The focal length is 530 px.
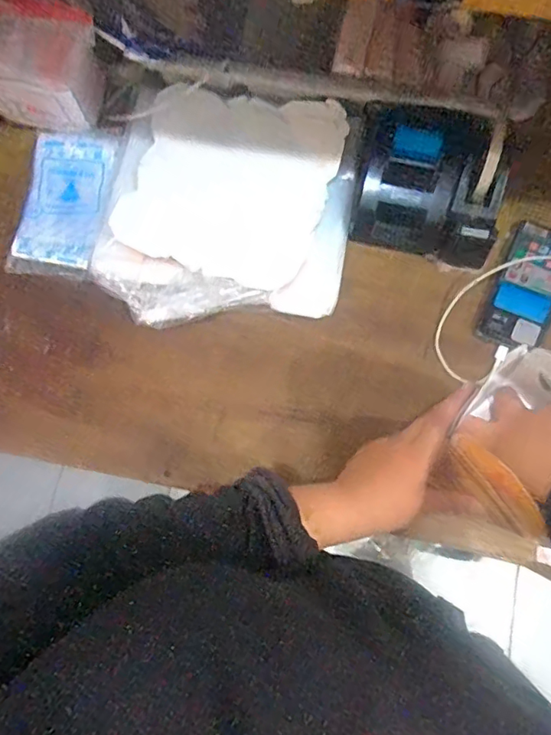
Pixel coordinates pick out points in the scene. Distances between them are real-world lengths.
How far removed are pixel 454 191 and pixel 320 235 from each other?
0.165 m

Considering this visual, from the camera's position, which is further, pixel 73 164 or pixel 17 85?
pixel 73 164

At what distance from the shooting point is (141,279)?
2.106 feet

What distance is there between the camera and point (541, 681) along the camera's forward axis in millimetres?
1150

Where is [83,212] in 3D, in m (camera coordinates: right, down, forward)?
(-0.244, -0.198, 0.680)

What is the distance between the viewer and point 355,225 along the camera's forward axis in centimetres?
65.3

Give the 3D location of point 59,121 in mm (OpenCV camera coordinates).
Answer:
(-274, -312, 675)

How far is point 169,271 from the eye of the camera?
25.25 inches

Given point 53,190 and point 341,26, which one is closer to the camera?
point 341,26

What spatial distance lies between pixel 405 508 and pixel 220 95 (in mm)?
541

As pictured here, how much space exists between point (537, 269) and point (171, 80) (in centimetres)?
50.3

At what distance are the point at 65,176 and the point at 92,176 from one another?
1.31 inches

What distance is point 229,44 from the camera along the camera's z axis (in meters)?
0.633

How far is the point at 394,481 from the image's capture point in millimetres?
450

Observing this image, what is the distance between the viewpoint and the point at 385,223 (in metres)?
0.646

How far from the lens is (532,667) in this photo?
1.168 m

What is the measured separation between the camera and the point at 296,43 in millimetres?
634

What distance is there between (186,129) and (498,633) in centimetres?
122.8

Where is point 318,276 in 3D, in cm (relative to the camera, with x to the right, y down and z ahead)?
(5.3, -11.2, 65.3)

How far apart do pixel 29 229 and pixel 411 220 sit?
1.551 feet
